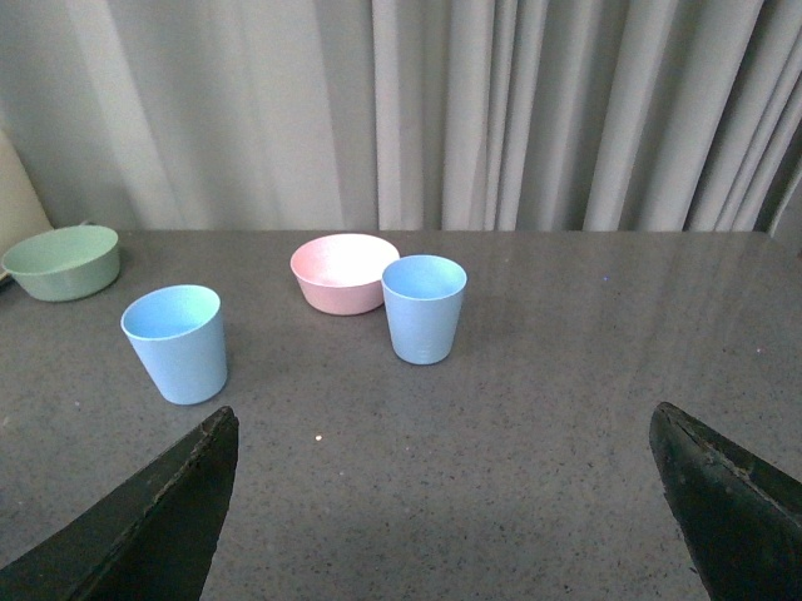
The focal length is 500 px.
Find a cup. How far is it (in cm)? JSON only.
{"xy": [173, 324], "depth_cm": 43.7}
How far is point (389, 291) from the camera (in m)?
0.43
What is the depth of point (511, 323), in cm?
52.9
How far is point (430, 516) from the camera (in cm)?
33.9
